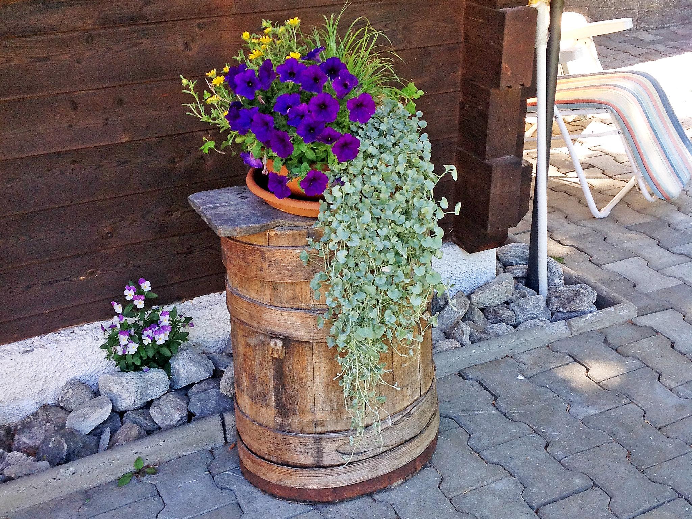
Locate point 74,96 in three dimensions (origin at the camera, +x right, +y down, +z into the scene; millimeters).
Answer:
(-934, -559, 2508)

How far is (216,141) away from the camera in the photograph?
2793mm

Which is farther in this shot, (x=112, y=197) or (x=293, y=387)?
(x=112, y=197)

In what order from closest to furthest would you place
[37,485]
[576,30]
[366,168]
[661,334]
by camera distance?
[366,168] < [37,485] < [661,334] < [576,30]

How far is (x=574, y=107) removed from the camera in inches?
162

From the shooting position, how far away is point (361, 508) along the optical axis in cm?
237

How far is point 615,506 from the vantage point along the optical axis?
91.5 inches

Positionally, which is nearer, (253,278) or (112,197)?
(253,278)

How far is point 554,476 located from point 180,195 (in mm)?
1698

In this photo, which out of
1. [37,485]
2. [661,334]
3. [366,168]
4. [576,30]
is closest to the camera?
[366,168]

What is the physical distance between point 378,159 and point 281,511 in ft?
3.89

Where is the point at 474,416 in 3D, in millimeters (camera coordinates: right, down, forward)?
(487, 593, 2762)

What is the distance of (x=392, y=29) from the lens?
2891 mm

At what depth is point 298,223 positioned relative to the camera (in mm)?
2104

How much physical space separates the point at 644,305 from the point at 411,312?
1.73 meters

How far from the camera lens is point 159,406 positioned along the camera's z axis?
8.97 ft

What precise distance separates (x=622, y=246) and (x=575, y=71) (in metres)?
2.00

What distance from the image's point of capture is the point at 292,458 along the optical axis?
2.34m

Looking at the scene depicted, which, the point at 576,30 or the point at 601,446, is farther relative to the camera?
the point at 576,30

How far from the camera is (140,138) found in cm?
266

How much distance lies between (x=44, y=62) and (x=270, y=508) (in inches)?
65.2

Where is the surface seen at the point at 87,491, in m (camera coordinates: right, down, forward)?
(-0.88, 0.79, 2.49)

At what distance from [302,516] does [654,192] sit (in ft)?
9.20
